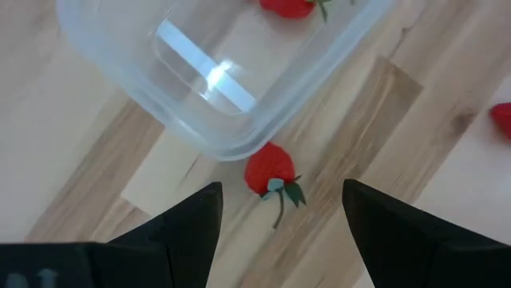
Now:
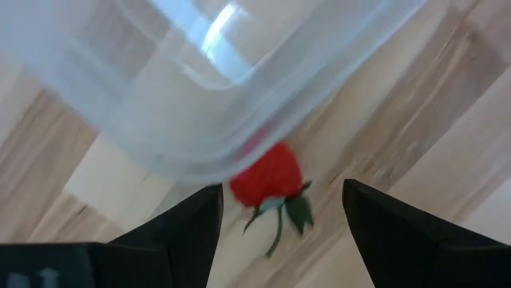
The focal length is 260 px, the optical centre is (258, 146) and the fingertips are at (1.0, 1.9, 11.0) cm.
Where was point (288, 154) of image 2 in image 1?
[283, 155]
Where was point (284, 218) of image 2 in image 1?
[284, 196]
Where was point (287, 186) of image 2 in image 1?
[285, 174]
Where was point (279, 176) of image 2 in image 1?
[279, 166]
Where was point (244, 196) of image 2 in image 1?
[255, 182]
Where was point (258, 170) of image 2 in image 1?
[263, 163]
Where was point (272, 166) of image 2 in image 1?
[273, 160]
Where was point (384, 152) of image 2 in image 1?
[351, 152]
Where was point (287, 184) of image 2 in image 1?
[286, 172]
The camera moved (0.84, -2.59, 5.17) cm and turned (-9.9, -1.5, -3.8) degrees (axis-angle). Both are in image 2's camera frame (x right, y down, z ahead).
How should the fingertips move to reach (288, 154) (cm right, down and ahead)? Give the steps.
In image 1: (283, 155)
Lens distortion: small
Without the rotation = (283, 155) rotated by (9.9, 1.5, 3.8) degrees = (291, 112)
Parallax in y = 112 - 154 = -42 px
Pixels from centre = 112 - 146 = -34 px
Depth = (focal length · move down - pixels from centre · move ahead) / parallax = (260 · (-2.59) - (-34) · 5.17) / (-42) = (-673.4 - (-175.78)) / (-42) = -497.62 / (-42) = 11.8 cm
Right of the camera = (x - centre x) · depth / focal length = (288 - 258) · 11.8 / 260 = 1.4 cm
Down from the camera = (y - centre y) · depth / focal length = (154 - 146) · 11.8 / 260 = 0.4 cm
Offset = (right, down, depth) - fingertips = (1.4, 0.4, 11.8) - (1.0, 1.9, 11.0) = (0.4, -1.5, 0.8) cm
Would closing now pinch that exact spot? maybe
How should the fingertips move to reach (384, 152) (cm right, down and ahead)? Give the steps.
In image 1: (351, 152)
Lens distortion: small
Without the rotation = (351, 152) rotated by (9.9, 1.5, 3.8) degrees = (361, 113)
Parallax in y = 113 - 152 = -39 px
Pixels from centre = 113 - 146 = -33 px
Depth = (focal length · move down - pixels from centre · move ahead) / parallax = (260 · (-2.59) - (-33) · 5.17) / (-39) = (-673.4 - (-170.61)) / (-39) = -502.79 / (-39) = 12.9 cm
Right of the camera = (x - centre x) · depth / focal length = (384 - 258) · 12.9 / 260 = 6.3 cm
Down from the camera = (y - centre y) · depth / focal length = (152 - 146) · 12.9 / 260 = 0.3 cm
Offset = (right, down, depth) - fingertips = (6.3, 0.3, 12.9) - (1.0, 1.9, 11.0) = (5.3, -1.6, 1.9) cm
Would closing now pinch that exact spot? no
